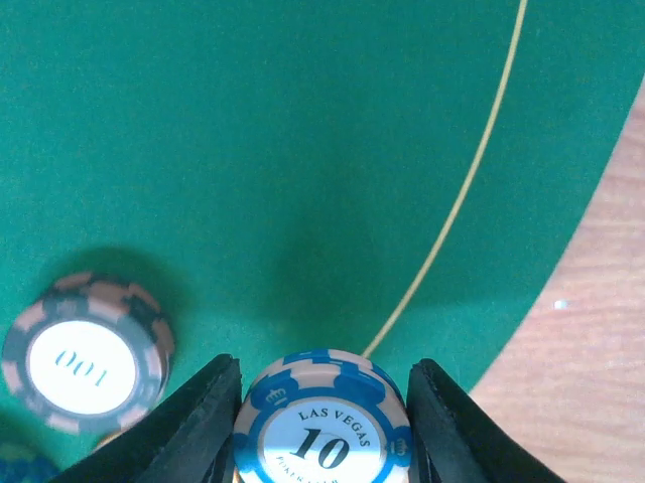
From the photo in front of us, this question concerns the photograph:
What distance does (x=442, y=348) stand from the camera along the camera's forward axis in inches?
4.69

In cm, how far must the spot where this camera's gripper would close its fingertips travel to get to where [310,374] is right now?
1.4

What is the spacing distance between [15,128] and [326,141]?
77mm

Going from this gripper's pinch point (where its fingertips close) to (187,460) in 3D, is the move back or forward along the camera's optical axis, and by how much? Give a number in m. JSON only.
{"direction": "back", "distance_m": 0.034}

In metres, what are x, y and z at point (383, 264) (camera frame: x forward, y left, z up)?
(0.111, -0.017, -0.007)

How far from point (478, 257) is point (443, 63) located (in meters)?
0.053

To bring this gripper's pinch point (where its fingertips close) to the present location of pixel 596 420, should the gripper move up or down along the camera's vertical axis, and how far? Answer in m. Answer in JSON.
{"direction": "down", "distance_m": 0.027}

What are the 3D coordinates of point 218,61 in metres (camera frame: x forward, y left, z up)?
(0.096, 0.026, 0.044)

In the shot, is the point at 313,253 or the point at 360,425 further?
the point at 313,253

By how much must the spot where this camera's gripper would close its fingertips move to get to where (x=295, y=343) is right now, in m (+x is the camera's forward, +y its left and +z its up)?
(0.021, 0.009, 0.004)

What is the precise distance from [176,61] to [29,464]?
0.124 meters

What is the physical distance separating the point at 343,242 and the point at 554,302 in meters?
0.068

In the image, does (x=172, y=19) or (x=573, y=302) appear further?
(x=573, y=302)

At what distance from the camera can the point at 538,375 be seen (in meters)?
0.126

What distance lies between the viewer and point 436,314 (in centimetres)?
11.6

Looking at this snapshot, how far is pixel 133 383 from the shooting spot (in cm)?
10.1

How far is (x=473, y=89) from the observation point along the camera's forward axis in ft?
0.330

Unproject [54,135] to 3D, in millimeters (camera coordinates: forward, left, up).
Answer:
(98, 67, 26)

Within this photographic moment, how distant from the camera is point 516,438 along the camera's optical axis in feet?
0.431

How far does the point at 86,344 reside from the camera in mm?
98

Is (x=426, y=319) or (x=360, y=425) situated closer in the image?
(x=360, y=425)

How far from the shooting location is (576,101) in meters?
0.103

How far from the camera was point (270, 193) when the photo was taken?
4.12 inches

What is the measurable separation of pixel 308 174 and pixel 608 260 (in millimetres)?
92

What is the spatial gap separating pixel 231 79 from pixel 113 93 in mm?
29
